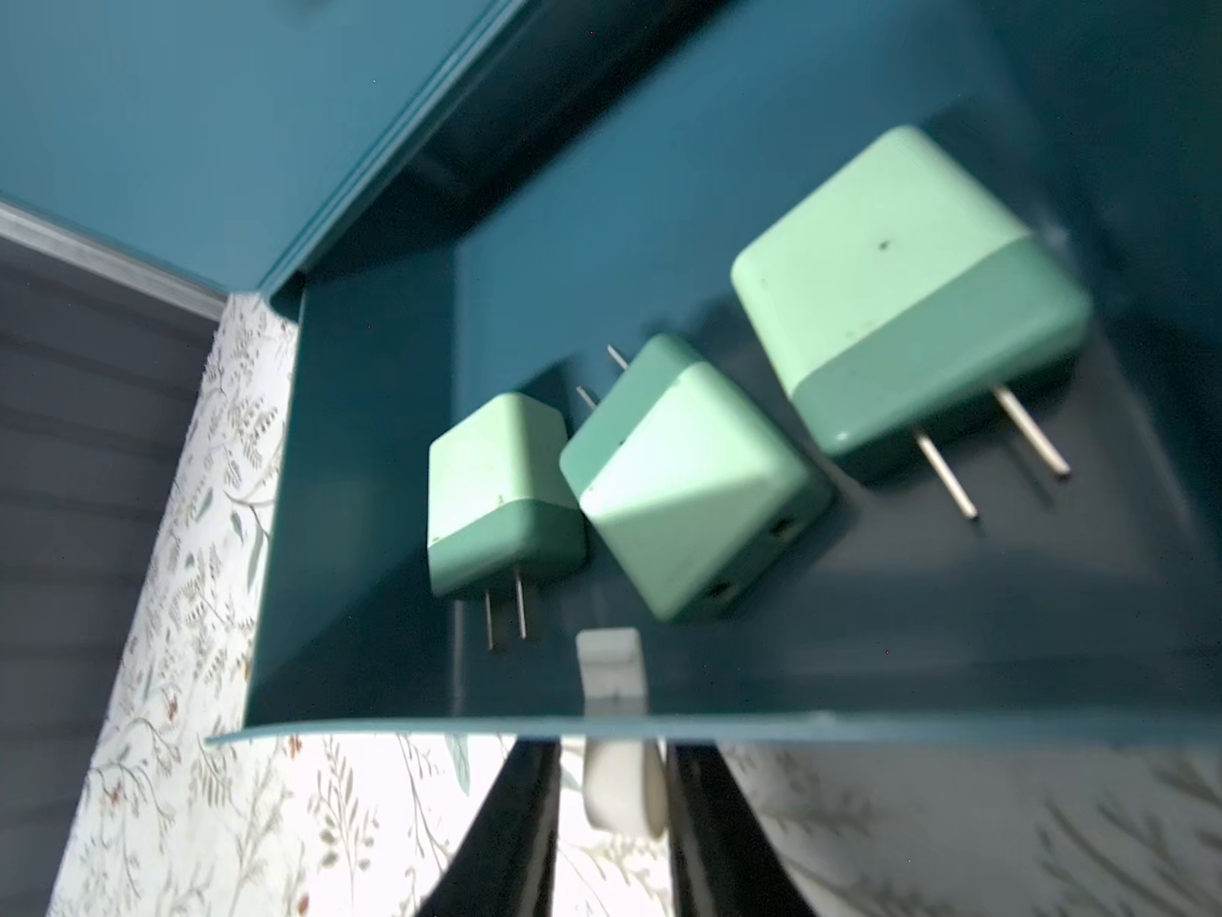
Question: At a 10 cm opening, is the mint green rounded-cube plug seen at (698, 491) too wide for the gripper fingers?
Answer: No.

Question: Toward the mint-green rounded-cube plug seen at (505, 520): must the mint green rounded-cube plug seen at (698, 491) shift left or right in the frame?
Answer: left

